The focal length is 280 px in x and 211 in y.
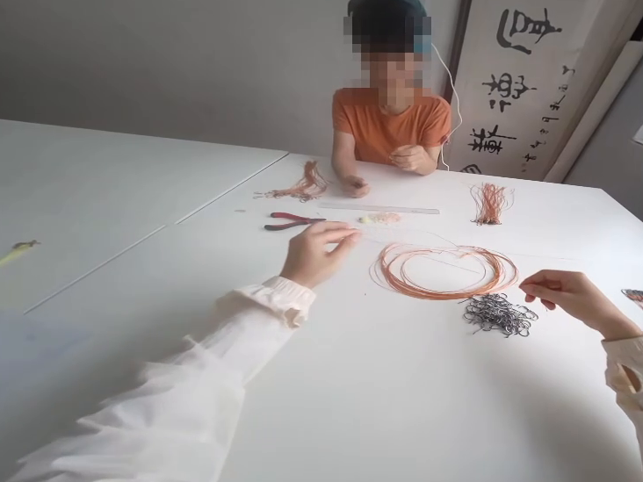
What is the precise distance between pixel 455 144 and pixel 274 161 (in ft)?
3.860

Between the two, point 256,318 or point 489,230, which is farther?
point 489,230

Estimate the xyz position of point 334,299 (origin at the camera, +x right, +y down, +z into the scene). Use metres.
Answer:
(0.021, 0.132, 0.496)

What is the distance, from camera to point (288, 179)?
0.921 metres

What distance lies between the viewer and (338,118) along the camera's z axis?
0.946 metres

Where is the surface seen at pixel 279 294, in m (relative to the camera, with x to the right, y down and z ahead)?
(-0.044, 0.080, 0.352)

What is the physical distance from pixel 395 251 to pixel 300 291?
0.270 meters

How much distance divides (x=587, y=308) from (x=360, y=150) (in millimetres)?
944

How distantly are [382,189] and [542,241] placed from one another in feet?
1.609

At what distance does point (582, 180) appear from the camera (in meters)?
1.258

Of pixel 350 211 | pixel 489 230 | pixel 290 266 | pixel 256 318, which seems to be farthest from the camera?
pixel 350 211

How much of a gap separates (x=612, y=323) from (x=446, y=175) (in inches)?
33.46

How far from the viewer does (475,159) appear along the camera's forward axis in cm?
164.4

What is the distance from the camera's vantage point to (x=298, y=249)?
385mm

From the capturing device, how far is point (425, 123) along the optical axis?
0.823m

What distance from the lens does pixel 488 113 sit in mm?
1392

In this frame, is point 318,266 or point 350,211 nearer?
point 318,266

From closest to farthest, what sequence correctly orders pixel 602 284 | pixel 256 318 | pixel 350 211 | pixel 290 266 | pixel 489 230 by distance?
pixel 256 318
pixel 290 266
pixel 602 284
pixel 489 230
pixel 350 211

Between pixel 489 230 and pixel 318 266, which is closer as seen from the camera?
pixel 318 266

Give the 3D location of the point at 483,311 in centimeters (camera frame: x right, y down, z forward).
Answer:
(25.5, 15.6, 39.5)

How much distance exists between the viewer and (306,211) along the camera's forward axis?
0.754m

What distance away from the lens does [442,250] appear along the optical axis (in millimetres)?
549

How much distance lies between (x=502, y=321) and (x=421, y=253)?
23.7 cm
